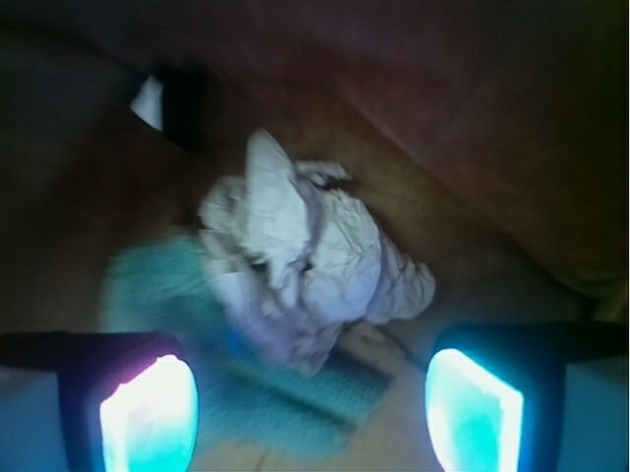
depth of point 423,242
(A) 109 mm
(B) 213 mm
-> (A)
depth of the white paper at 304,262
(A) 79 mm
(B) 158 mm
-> (A)
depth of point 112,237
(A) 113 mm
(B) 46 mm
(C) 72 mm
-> (A)
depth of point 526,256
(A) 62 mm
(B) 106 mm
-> (B)
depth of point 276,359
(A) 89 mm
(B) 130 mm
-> (A)
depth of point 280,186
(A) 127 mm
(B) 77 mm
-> (B)
